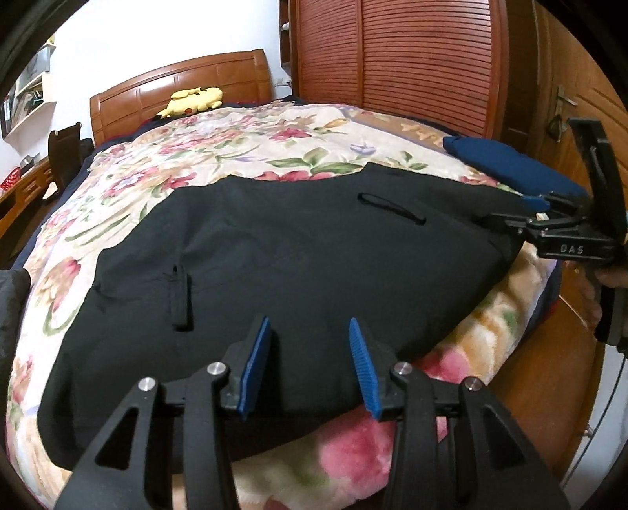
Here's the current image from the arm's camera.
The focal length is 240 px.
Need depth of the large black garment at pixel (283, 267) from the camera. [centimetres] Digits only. 18.0
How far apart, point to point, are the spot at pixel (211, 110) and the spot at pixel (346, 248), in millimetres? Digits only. 1675
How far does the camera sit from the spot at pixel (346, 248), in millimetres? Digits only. 190
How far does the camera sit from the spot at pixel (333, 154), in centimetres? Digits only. 51.4
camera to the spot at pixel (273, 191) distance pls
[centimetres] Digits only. 27.8
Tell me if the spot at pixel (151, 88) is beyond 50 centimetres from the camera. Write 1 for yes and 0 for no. 1
